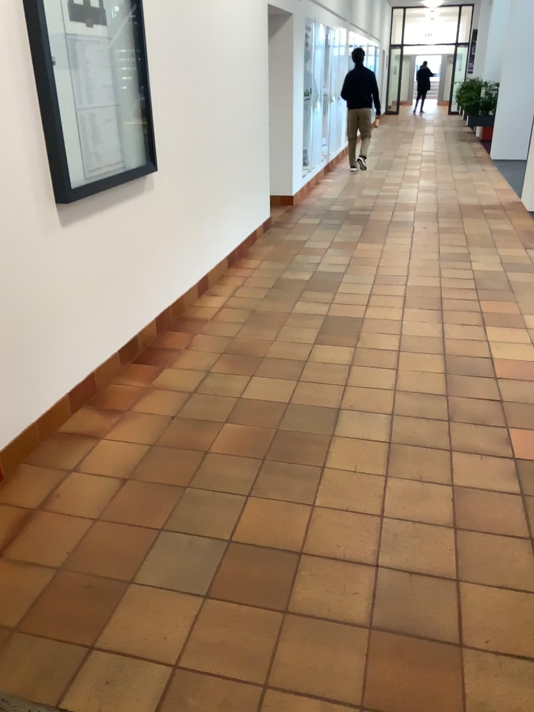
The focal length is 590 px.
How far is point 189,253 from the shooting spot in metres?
4.20

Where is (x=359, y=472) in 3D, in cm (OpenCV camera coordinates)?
(38, 50, 239)

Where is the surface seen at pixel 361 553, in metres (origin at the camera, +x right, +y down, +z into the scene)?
(0.32, 0.69, 1.97)

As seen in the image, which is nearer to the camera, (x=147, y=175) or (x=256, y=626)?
(x=256, y=626)

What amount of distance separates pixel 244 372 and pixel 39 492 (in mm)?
1286

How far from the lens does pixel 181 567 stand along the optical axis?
1918mm

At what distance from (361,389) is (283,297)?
145cm

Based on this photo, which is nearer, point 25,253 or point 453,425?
point 25,253

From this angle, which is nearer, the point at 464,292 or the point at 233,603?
the point at 233,603

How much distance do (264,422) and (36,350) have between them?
1.06m

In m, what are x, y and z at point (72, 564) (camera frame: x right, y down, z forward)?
(-0.64, 0.71, 1.94)

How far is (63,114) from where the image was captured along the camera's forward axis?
8.29ft

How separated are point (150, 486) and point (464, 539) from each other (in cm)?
118

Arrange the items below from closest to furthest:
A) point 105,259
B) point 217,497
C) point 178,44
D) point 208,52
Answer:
1. point 217,497
2. point 105,259
3. point 178,44
4. point 208,52

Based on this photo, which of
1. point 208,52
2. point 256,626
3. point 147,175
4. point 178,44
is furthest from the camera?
point 208,52

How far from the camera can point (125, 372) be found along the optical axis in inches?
128

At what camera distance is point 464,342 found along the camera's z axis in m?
3.56

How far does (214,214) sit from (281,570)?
10.9 feet

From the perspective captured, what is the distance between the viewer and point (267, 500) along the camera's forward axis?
7.35 ft

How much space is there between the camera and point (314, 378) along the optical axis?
3.16 metres

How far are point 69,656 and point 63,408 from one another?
1.34 meters

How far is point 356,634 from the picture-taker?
1.68 meters

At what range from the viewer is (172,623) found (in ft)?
5.65
